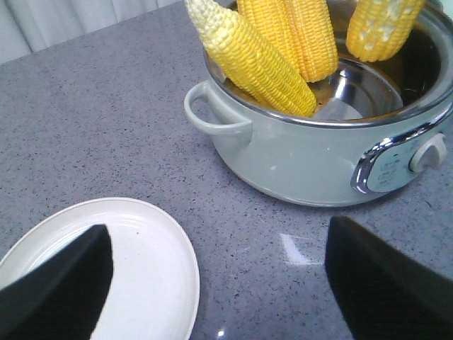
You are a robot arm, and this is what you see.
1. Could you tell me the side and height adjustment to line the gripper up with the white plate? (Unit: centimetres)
Left 5.9 centimetres and down 17.0 centimetres.
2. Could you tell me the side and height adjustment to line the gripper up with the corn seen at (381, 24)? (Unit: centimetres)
Right 15.1 centimetres and up 6.4 centimetres.
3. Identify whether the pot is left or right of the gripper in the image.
Right.
